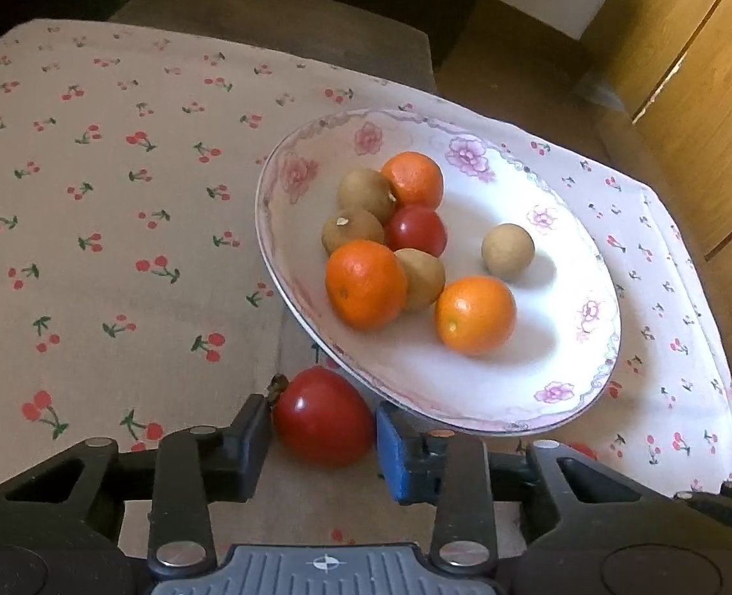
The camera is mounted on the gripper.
Query: Which is the more faraway one, the point at (x=433, y=48) or the point at (x=625, y=419)?
Result: the point at (x=433, y=48)
Query: Which is the more faraway one, the point at (x=643, y=83) or the point at (x=178, y=330)?
Result: the point at (x=643, y=83)
Query: Which is the more faraway one, the point at (x=78, y=87) or the point at (x=414, y=470)?
Result: the point at (x=78, y=87)
Query: Compute the depth of the point at (x=341, y=247) in camera coordinates.
Result: approx. 186 millimetres
Query: Could you work out the distance between the point at (x=341, y=247) and the point at (x=78, y=87)?
Result: approx. 203 millimetres
Query: Any idea how far the point at (x=643, y=83) is from the point at (x=414, y=470)?
Result: approx. 1189 millimetres
Query: Calculate the distance from the point at (x=433, y=48) to the point at (x=178, y=330).
Result: approx. 935 millimetres
